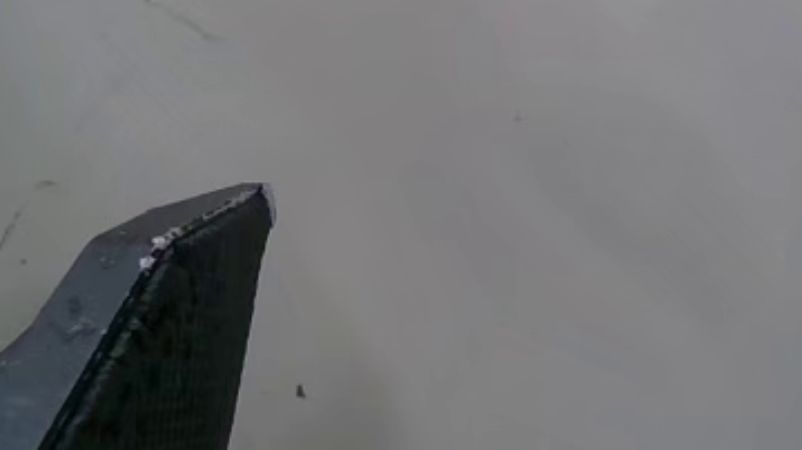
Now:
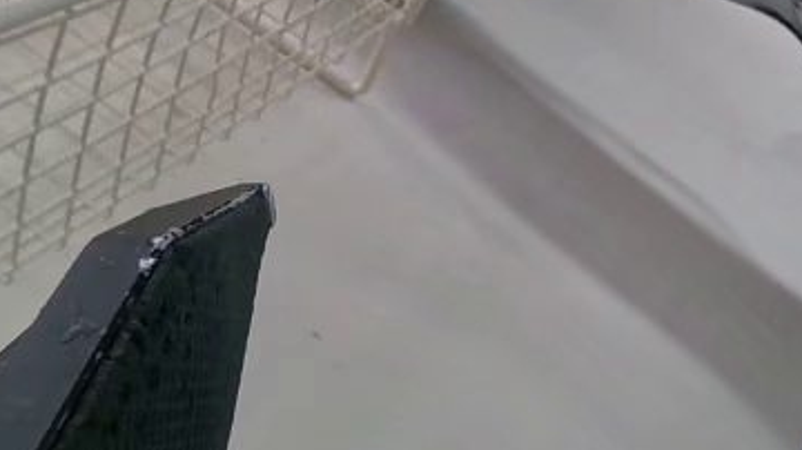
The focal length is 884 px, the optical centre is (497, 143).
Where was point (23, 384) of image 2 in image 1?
on the gripper
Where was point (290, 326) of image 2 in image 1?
out of view
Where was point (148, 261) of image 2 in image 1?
on the gripper
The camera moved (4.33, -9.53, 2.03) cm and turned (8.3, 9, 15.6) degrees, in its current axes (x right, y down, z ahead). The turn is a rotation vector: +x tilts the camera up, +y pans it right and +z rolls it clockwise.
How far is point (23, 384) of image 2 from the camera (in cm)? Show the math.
Match in image 1: it moves with the camera, so can't triangulate
Estimated depth ≈ 6.2 cm
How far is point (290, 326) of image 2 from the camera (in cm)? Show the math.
Match in image 1: out of view, so can't triangulate
Estimated depth ≈ 22.2 cm
